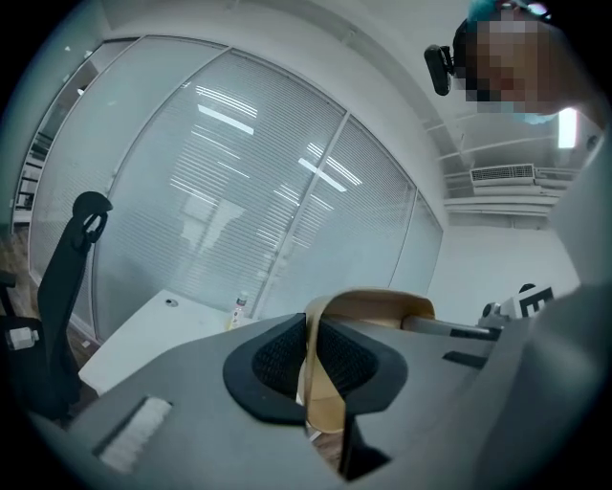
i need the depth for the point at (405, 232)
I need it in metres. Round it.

Approximately 1.30 metres

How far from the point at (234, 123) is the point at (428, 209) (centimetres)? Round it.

Approximately 218 centimetres

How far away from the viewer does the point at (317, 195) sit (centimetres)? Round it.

Approximately 88 centimetres

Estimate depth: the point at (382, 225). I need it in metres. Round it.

Approximately 1.15 metres

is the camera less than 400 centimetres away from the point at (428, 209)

Yes

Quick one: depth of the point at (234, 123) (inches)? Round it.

Approximately 25 inches

